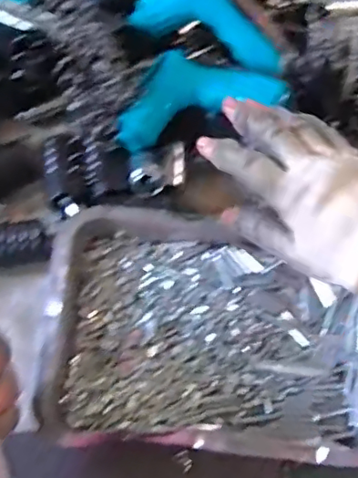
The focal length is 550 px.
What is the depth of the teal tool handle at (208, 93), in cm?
45.2
